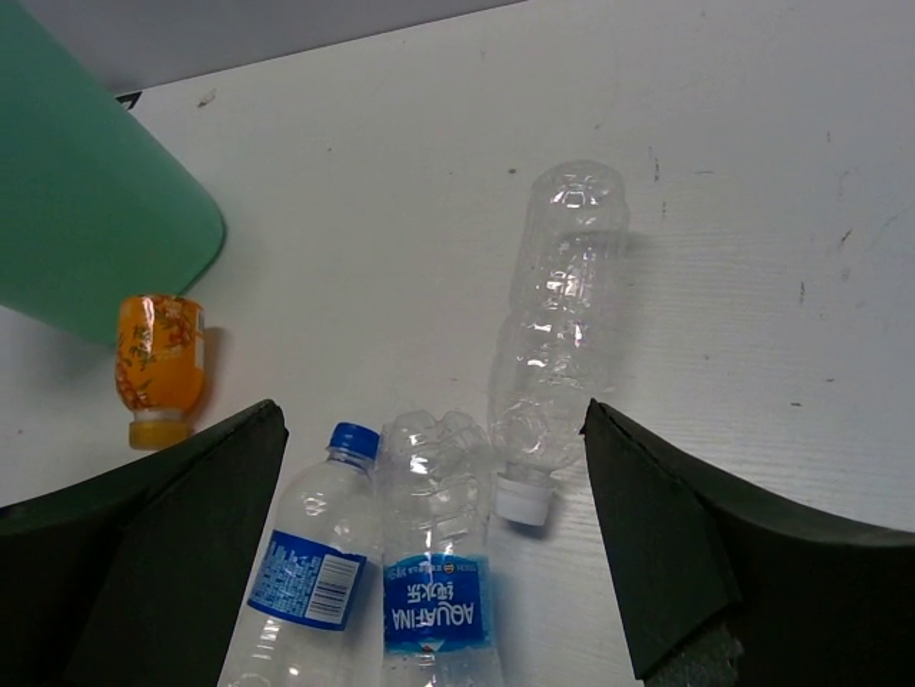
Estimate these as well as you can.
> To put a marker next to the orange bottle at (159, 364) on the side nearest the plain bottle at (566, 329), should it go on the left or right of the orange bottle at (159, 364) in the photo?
Right.
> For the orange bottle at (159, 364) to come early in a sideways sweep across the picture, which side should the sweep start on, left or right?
Left.
